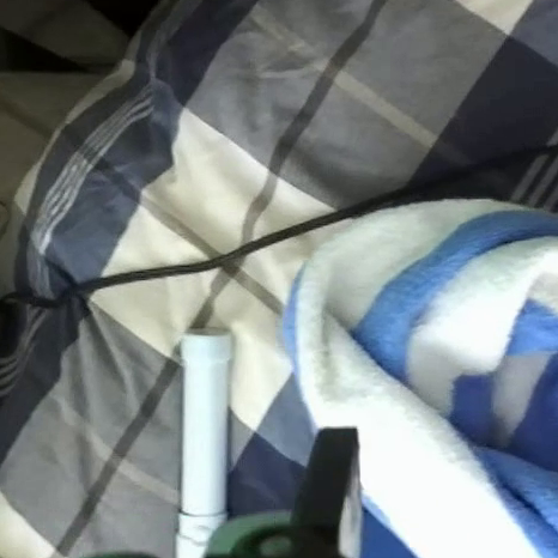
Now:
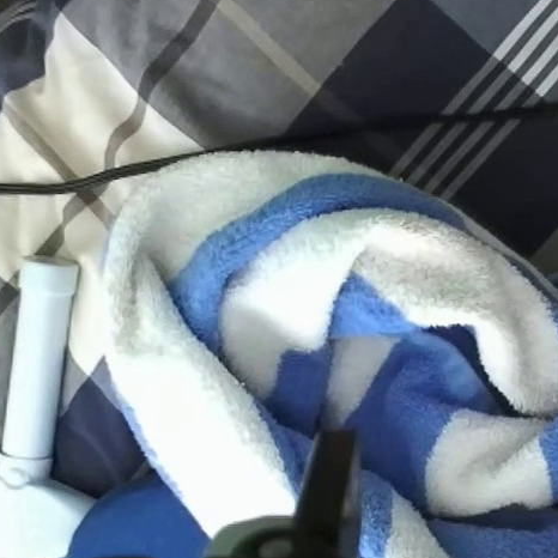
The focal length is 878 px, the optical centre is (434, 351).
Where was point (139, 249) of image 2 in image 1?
[325, 307]
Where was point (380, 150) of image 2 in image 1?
[496, 186]
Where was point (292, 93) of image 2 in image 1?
[411, 148]
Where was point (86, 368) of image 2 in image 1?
[251, 424]
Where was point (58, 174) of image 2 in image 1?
[202, 253]
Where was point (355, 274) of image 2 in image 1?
[530, 298]
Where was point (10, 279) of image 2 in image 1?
[171, 354]
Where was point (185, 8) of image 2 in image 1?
[304, 88]
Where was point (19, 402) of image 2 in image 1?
[194, 465]
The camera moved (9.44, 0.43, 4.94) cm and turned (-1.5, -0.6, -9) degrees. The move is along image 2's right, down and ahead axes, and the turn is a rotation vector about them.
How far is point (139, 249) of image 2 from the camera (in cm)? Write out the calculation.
Same point in image 1: (325, 307)
Lens distortion: small
With the camera's turn undone = (325, 307) rotated by (1.5, 0.6, 9) degrees = (344, 268)
Parallax in x = 344 - 139 = 205 px
Pixels from centre = 344 - 434 = -90 px
Depth = (focal length * move right - pixels from centre * move ahead) / parallax = (878 * 9.44 - (-90) * 4.94) / 205 = (8288.32 - (-444.6)) / 205 = 8732.92 / 205 = 42.6 cm
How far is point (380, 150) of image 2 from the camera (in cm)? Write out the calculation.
Same point in image 1: (496, 186)
Lens distortion: small
With the camera's turn undone = (496, 186) rotated by (1.5, 0.6, 9) degrees = (533, 175)
Parallax in x = 533 - 380 = 153 px
Pixels from centre = 533 - 434 = 99 px
Depth = (focal length * move right - pixels from centre * move ahead) / parallax = (878 * 9.44 - 99 * 4.94) / 153 = (8288.32 - 489.06) / 153 = 7799.26 / 153 = 51.0 cm
